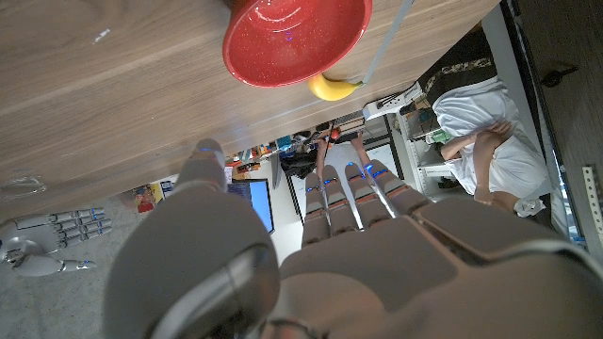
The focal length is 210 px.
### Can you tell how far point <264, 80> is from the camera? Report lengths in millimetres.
~287 mm.

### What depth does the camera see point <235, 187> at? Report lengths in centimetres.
~106.7 cm.

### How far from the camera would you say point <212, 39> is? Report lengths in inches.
~10.2 in.

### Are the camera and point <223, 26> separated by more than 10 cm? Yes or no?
Yes.

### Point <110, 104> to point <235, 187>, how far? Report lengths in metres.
~0.768 m.

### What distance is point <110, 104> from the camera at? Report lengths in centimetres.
~31.5 cm.

